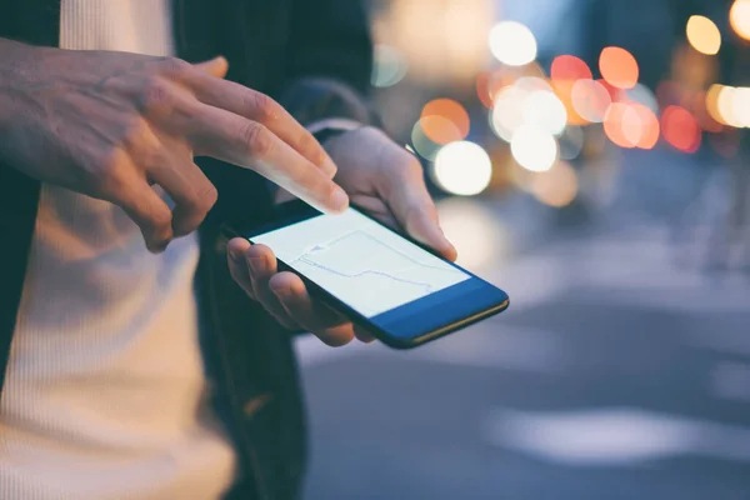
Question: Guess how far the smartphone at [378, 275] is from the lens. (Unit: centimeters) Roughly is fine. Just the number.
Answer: 48

